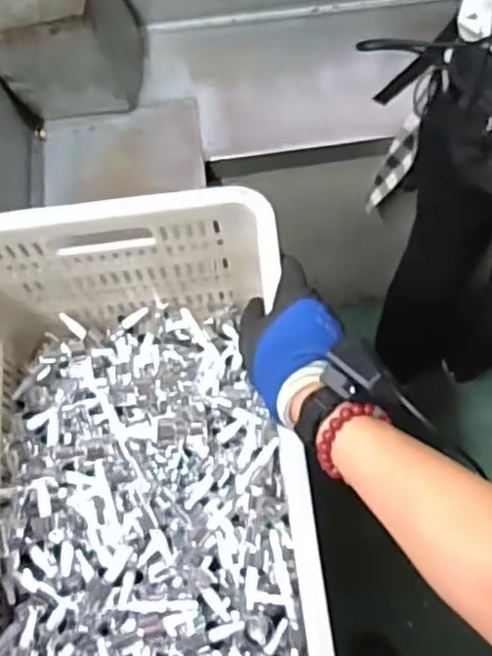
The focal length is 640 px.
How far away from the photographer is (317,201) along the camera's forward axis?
4.732 feet

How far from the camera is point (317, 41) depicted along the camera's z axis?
3.851ft

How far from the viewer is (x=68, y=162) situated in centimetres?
110.8

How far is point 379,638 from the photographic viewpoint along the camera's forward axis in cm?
134.9

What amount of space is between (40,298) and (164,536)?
31.8 centimetres

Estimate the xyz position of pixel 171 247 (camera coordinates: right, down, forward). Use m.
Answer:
(-0.079, -0.089, 0.716)

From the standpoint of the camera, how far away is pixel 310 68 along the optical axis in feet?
4.003

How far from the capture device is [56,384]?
0.819m

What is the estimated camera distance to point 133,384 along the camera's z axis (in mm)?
783

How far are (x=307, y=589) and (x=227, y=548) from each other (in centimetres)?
21.8

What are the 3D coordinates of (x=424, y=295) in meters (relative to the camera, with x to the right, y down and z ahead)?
(0.357, -0.065, 1.237)

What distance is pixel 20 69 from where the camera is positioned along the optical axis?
98.8cm

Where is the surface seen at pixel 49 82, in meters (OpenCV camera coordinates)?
(-0.296, -0.377, 1.014)

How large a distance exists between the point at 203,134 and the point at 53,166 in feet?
0.835

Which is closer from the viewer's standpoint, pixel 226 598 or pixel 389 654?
pixel 226 598

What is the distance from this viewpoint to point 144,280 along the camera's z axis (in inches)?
30.77

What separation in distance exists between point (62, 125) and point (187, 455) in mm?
627

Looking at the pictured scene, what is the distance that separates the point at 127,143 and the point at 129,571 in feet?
2.078

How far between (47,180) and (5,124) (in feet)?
0.344
